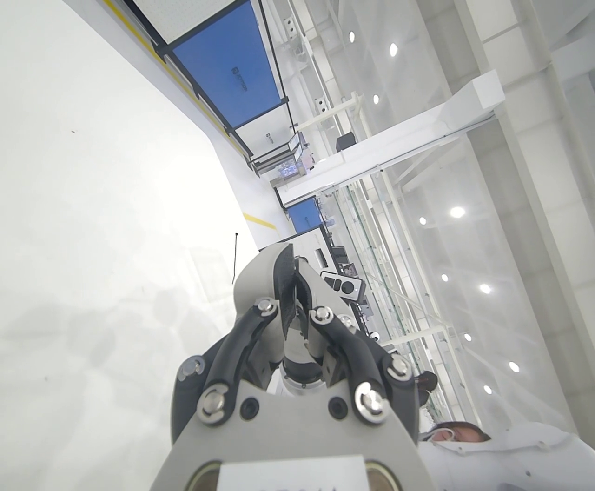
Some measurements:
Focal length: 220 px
> Quick one: depth of the point at column 135, row 207?
0.26 metres
> Looking at this photo, what's the depth of the point at column 526, row 212?
2.47 metres
> Which lies at a shorter distance from the camera: the point at column 532, row 257 or the point at column 364, row 238?
the point at column 532, row 257
> what depth is the point at column 100, row 324 at
0.17 metres
> Which one is closer up, the point at column 472, row 68 or the point at column 522, row 395?
the point at column 472, row 68
